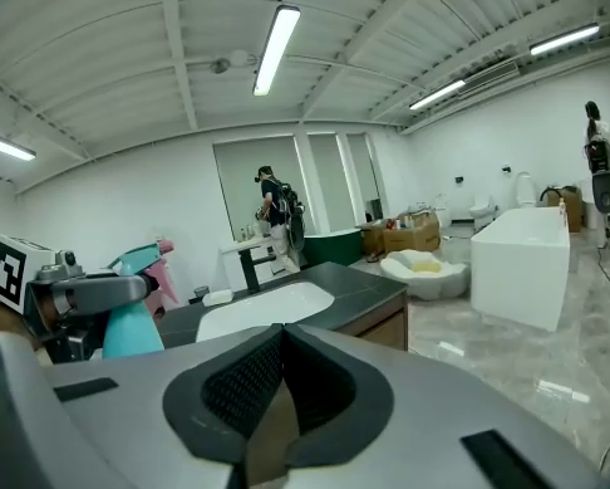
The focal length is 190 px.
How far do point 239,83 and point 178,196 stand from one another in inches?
74.54

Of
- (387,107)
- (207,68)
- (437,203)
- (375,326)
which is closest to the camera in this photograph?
(375,326)

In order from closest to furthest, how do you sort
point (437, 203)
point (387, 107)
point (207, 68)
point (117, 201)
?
point (207, 68)
point (117, 201)
point (387, 107)
point (437, 203)

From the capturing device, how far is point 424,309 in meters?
1.539

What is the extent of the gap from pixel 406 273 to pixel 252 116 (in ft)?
10.488

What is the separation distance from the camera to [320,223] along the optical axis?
3618 mm

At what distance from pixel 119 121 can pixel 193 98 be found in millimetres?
1100

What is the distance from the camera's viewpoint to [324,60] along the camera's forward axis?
5.397 feet

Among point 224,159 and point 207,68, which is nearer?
point 207,68

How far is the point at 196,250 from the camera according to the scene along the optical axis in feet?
8.811

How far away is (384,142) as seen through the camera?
416.4 cm

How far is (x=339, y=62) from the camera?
1736mm

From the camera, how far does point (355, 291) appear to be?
2.079 feet

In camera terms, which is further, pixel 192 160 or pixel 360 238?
pixel 360 238

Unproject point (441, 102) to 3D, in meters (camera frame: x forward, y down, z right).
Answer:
(3.100, -3.013, 3.092)

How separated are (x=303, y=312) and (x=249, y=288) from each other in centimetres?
27.1

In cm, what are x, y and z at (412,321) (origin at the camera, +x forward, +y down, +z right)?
(145.6, 64.1, 89.9)

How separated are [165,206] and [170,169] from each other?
2.020 ft

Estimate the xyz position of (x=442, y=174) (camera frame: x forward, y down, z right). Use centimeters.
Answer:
(391.9, -161.5, 333.6)

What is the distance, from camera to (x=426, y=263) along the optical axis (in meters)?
2.101

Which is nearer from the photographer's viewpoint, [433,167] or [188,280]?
[188,280]

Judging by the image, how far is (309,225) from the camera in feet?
12.095

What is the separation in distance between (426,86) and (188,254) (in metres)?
4.835
